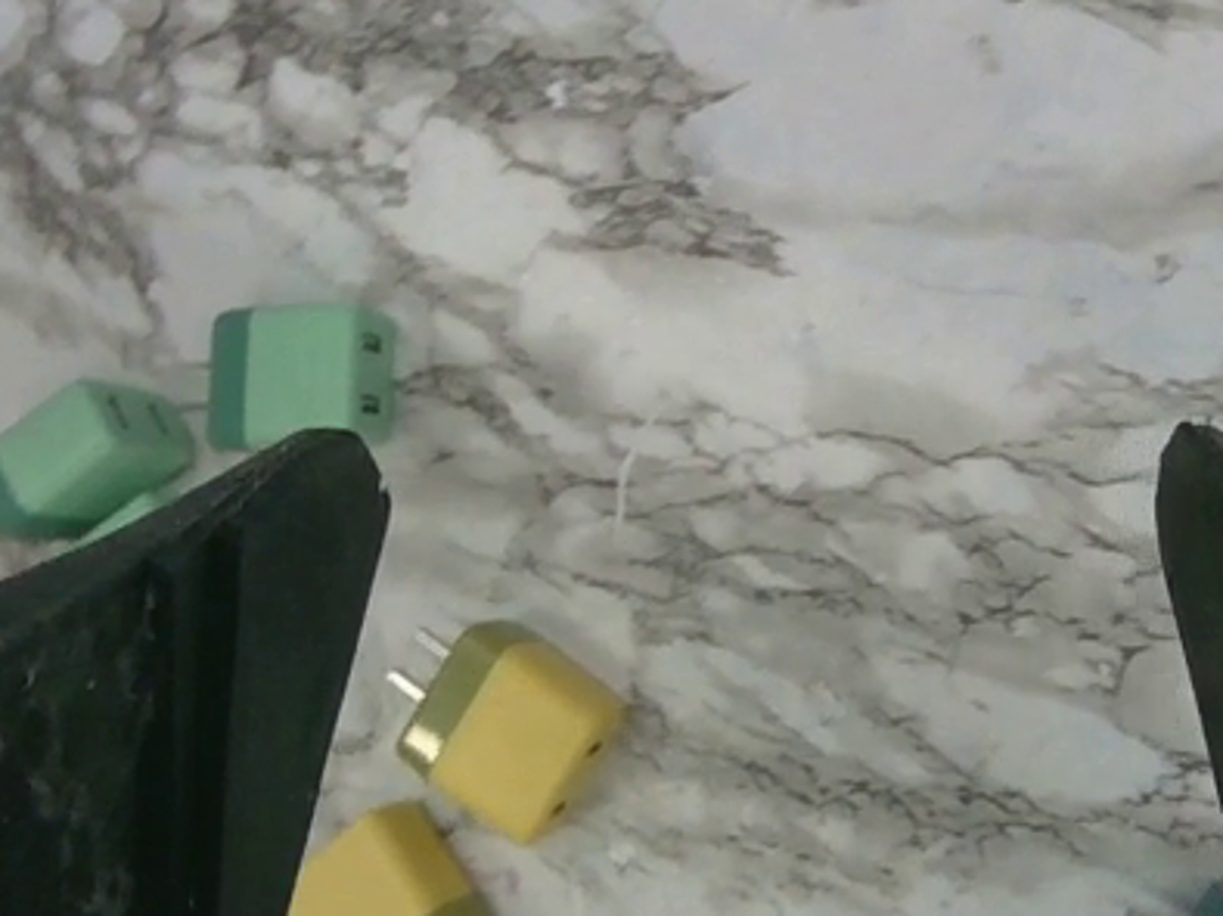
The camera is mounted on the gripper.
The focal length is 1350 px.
- In a per-half count of items, which half's total, left or right, does the mint-green block plug at 302,358 add to?
- left
- Cutting the photo along a vertical line between the mustard-yellow block-shaped plastic plug at 513,728 and the mint-green block plug at 302,358, which half, left or right, would the mint-green block plug at 302,358 end up in?
- left
